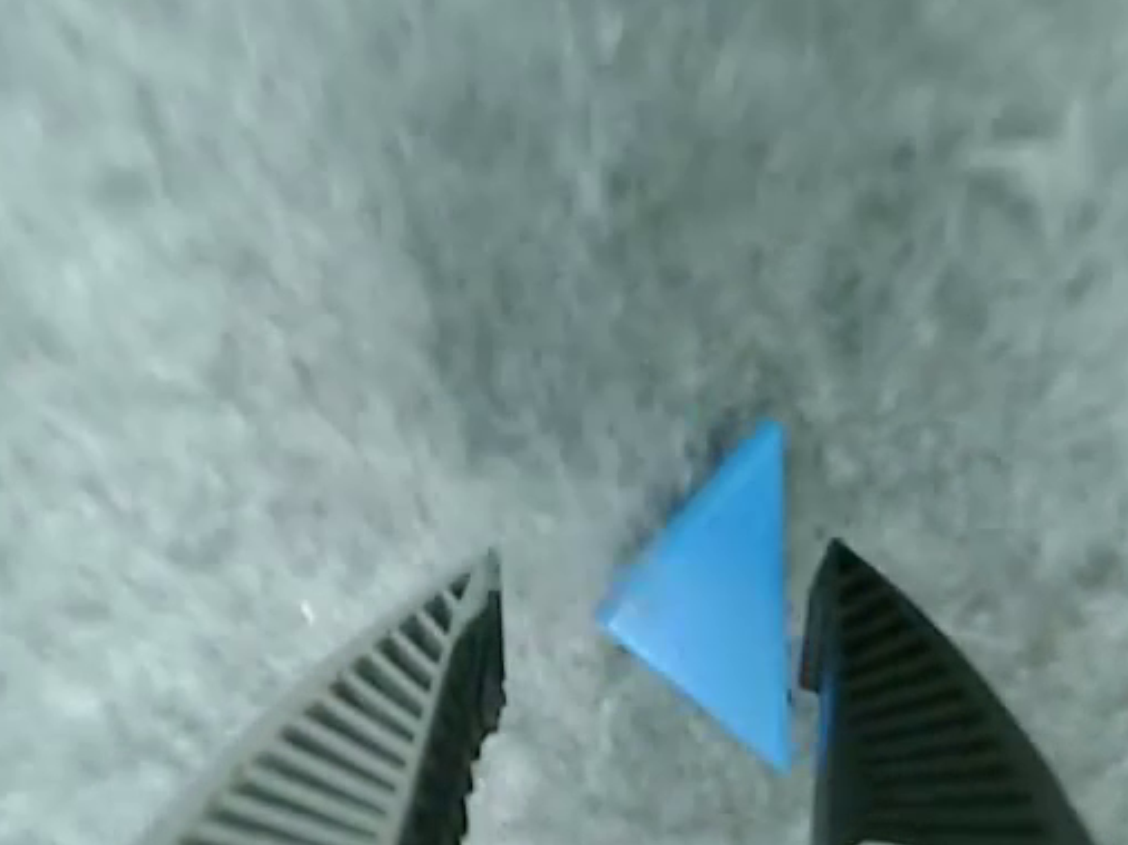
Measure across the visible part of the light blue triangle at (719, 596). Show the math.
Physical size ≈ 2.4 cm
Endpoints: (604, 599), (783, 595)
Apparent size = √((783 - 604)² + (599 - 595)²) = 179 px
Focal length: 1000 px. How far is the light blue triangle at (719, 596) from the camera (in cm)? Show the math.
Depth = focal length · physical size / apparent size = 1000 · 2.4 / 179 = 13.4 cm
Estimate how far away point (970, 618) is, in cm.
14.3
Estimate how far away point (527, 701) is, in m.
0.145
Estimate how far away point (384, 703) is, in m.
0.098
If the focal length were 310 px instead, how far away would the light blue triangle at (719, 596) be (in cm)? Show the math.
Depth = focal length · physical size / apparent size = 310 · 2.4 / 179 = 4.2 cm
